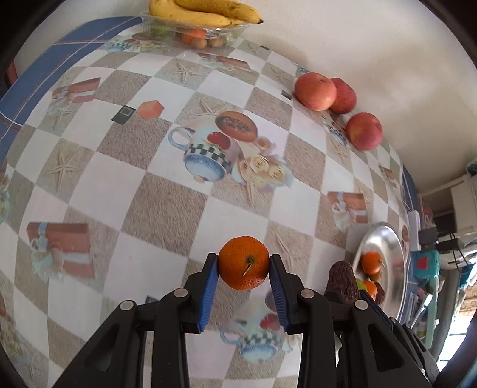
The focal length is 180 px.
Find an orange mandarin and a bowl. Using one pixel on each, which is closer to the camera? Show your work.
Orange mandarin: pixel (243, 262), depth ≈ 11.0 cm
Bowl: pixel (394, 253), depth ≈ 25.5 cm
Comparison: 11.0 < 25.5
Closer: orange mandarin
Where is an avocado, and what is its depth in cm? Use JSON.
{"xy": [341, 282], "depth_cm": 12.4}
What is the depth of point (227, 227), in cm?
17.2
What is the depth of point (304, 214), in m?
0.21
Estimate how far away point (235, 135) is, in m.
0.20
